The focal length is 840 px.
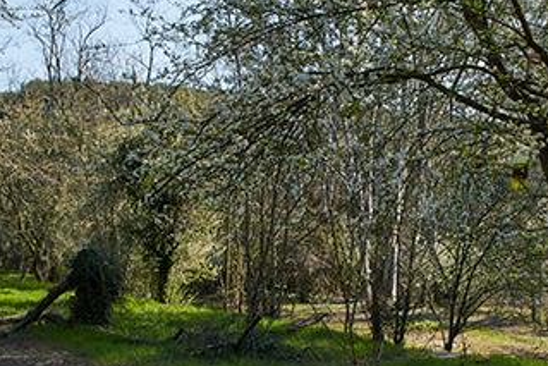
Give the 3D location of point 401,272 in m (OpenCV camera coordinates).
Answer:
(2.48, 1.75, 16.29)

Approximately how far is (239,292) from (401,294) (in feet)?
20.2

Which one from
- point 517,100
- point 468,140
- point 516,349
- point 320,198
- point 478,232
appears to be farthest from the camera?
point 516,349

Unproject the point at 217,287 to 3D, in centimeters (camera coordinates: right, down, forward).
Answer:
(-189, 351, 2782)

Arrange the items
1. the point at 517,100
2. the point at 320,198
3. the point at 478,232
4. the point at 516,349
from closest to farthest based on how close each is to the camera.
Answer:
the point at 517,100 < the point at 320,198 < the point at 478,232 < the point at 516,349

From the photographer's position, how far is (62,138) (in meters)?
27.4

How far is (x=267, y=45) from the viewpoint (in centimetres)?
462

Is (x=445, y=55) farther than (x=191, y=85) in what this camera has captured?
No

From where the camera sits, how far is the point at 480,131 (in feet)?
13.6

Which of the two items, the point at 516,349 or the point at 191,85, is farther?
the point at 516,349

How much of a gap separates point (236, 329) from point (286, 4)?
10854 mm

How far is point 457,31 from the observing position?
13.9 ft

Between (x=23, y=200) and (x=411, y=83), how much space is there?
2711 cm

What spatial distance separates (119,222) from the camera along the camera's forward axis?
72.2 feet

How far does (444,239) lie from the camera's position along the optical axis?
14.8 meters

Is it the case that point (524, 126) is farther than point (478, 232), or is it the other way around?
point (478, 232)

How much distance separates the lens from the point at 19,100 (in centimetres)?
3304

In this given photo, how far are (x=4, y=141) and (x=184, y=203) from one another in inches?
1008

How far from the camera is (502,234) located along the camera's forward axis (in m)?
12.5

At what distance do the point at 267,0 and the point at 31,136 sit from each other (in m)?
25.1

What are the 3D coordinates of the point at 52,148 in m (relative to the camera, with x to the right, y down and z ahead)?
(-7.29, -1.11, 27.74)

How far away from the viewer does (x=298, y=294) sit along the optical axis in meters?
14.9

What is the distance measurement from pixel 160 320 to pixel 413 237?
632 centimetres
